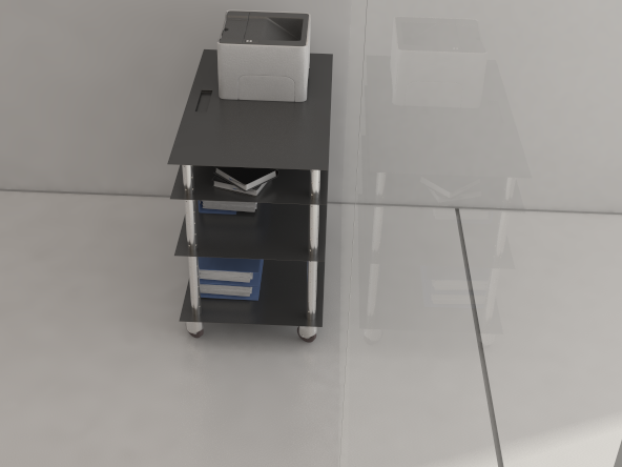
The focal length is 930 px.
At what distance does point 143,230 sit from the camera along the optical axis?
4.42 metres

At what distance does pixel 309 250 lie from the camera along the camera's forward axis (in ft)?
11.6

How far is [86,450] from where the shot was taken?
331 cm

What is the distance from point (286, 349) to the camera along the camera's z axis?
12.4 ft

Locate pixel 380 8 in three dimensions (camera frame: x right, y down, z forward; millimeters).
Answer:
(110, -352, 1455)

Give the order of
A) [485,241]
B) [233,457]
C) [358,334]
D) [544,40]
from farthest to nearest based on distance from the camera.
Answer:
[233,457] → [358,334] → [485,241] → [544,40]

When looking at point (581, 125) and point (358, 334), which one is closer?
point (581, 125)

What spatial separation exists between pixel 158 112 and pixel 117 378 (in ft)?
4.53

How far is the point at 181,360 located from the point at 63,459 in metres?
0.62

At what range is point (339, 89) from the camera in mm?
4302

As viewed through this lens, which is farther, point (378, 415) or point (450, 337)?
point (378, 415)

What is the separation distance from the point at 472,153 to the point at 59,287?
378cm

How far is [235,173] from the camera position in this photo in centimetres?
339

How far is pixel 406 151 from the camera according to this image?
34.4 inches

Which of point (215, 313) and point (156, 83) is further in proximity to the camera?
point (156, 83)

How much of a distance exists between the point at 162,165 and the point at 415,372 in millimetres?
3970

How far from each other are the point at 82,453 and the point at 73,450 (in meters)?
0.04

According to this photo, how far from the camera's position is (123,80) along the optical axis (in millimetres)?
4314

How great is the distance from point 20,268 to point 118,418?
1063 millimetres

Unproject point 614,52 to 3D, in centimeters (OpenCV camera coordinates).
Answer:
(8, -5, 24)

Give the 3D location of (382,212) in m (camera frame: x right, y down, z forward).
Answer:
(0.09, -0.03, 1.20)

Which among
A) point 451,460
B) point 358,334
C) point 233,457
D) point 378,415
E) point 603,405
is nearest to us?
point 603,405

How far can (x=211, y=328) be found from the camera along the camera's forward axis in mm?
3858
